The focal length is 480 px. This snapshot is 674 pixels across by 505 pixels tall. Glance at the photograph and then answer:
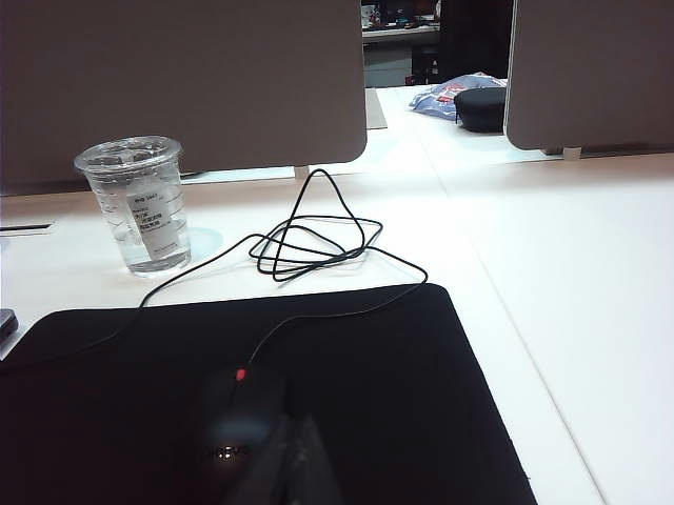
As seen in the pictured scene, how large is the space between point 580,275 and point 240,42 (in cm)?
49.7

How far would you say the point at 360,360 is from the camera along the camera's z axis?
1.137 feet

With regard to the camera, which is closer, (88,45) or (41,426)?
(41,426)

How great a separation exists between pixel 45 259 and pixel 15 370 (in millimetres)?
217

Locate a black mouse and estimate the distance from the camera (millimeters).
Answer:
[237,420], 263 millimeters

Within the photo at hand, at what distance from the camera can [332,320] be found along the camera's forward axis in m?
0.39

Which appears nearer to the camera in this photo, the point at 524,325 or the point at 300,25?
the point at 524,325

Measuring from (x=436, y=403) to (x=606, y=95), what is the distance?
56.1 centimetres

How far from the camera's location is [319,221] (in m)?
0.58

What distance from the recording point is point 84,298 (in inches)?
18.08

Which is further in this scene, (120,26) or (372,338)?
(120,26)

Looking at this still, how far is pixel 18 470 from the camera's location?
10.95 inches

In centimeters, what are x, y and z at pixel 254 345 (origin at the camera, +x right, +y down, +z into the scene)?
(-6.8, 7.3, 36.9)

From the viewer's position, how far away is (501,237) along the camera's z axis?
1.672 ft

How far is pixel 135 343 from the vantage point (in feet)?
1.25

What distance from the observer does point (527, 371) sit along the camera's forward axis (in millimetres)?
330

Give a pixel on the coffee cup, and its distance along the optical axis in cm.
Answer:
[137, 205], 44.3 cm

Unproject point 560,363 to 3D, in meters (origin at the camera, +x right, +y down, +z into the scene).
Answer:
(0.152, 0.078, 0.335)

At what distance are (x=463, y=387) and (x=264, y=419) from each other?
0.437 ft
